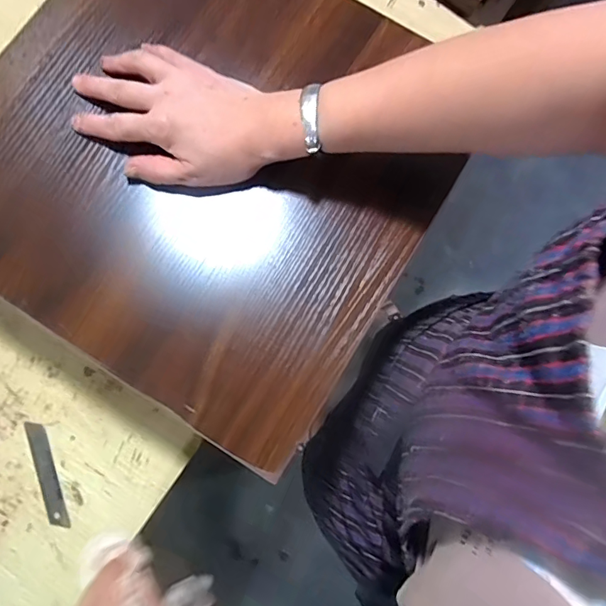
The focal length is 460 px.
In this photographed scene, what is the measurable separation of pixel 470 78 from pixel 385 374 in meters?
0.260

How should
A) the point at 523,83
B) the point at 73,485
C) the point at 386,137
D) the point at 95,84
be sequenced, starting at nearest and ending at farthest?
the point at 523,83 < the point at 386,137 < the point at 95,84 < the point at 73,485

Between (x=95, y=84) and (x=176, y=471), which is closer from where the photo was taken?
(x=95, y=84)

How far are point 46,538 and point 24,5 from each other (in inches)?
22.08

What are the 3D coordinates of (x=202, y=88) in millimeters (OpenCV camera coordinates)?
(-77, -162, 337)

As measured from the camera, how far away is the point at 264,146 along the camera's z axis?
1.075 ft

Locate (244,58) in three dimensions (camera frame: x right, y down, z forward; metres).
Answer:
(-0.053, -0.217, 0.398)

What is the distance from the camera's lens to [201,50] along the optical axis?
388 mm

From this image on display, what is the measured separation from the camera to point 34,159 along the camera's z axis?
0.353 metres

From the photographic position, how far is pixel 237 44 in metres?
0.394

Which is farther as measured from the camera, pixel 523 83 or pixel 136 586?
pixel 136 586

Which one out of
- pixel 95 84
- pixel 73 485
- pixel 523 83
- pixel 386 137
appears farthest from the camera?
pixel 73 485

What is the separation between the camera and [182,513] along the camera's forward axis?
3.885 feet

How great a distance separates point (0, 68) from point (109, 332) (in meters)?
0.244

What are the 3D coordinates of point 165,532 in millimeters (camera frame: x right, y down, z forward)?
(-353, 580, 1164)

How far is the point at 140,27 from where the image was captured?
0.381 m

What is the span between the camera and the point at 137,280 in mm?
345

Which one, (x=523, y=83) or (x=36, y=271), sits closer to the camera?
(x=523, y=83)

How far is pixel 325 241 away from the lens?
36.4 cm

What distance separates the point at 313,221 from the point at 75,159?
0.649 feet

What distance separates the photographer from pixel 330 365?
353 mm

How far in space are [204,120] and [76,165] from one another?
116 mm

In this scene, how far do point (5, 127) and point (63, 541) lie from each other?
365 millimetres
